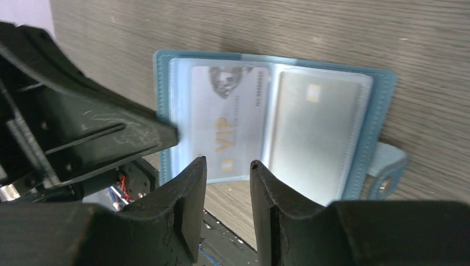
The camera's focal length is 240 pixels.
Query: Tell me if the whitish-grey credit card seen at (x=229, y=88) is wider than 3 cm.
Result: Yes.
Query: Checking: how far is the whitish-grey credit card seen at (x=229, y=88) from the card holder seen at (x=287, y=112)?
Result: 4.5 cm.
